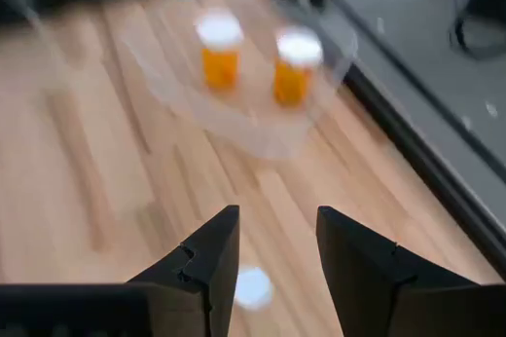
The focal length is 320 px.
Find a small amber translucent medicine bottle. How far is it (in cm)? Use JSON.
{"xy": [219, 30], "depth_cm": 31.9}
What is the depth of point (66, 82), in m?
0.361
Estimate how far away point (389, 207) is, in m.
0.311
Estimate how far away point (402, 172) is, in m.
0.331
